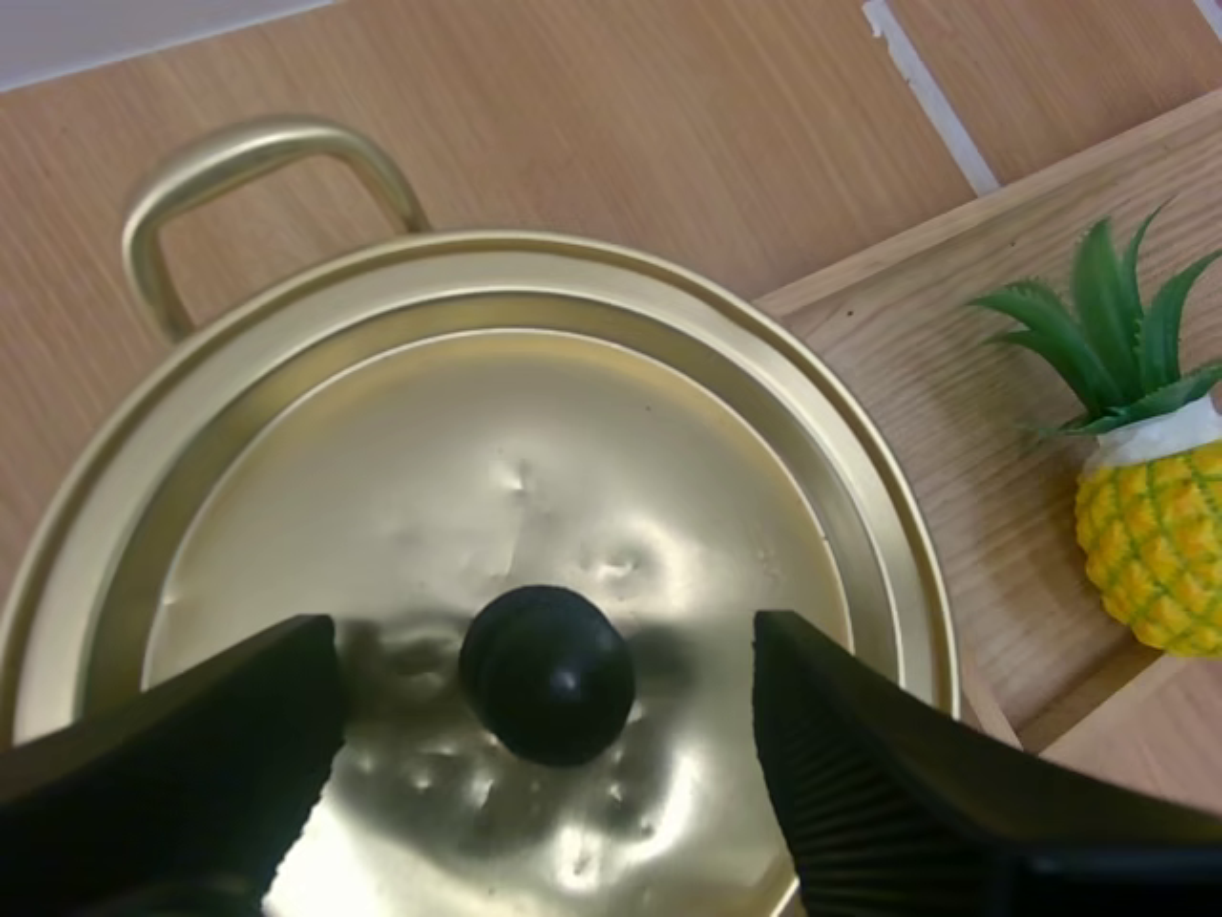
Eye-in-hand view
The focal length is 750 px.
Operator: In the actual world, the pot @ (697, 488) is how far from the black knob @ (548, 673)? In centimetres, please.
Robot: 5.7 cm
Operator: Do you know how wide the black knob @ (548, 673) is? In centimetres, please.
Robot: 2.9 cm
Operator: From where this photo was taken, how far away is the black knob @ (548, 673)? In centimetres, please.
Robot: 10.8 cm
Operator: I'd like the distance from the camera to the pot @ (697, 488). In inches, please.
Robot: 6.0 in
